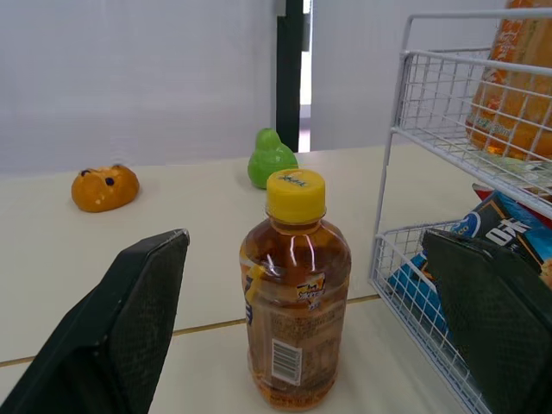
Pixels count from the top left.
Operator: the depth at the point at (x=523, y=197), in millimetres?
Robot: 157
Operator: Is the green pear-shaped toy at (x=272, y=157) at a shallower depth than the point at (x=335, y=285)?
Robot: no
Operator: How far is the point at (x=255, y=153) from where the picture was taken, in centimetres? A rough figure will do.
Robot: 49
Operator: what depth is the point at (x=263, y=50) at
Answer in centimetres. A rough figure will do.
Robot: 70
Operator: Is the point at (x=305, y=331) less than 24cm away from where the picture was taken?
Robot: yes
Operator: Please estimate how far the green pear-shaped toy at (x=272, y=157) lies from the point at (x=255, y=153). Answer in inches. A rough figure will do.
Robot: 1
